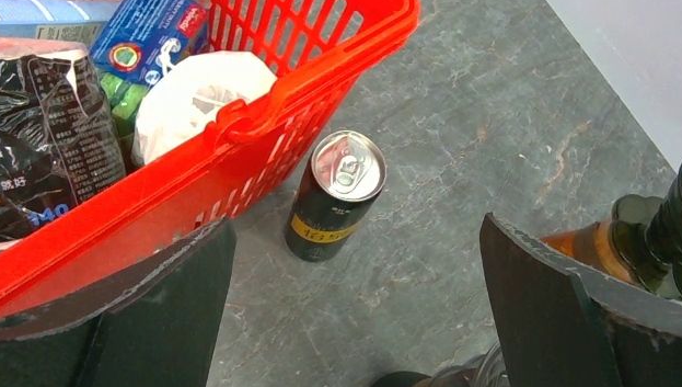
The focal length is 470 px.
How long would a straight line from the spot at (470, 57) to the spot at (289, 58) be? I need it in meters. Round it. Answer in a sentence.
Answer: The direct distance between the spot at (470, 57) and the spot at (289, 58) works out to 0.33 m.
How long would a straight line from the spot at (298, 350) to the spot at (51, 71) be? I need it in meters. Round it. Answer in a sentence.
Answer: The direct distance between the spot at (298, 350) and the spot at (51, 71) works out to 0.28 m.
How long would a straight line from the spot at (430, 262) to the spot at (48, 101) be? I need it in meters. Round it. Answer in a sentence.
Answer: The direct distance between the spot at (430, 262) and the spot at (48, 101) works out to 0.35 m.
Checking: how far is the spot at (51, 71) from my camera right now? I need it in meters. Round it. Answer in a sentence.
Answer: From the look of it, the spot at (51, 71) is 0.27 m from the camera.
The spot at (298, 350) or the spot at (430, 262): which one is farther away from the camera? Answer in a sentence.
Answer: When the spot at (298, 350) and the spot at (430, 262) are compared by camera distance, the farther is the spot at (430, 262).
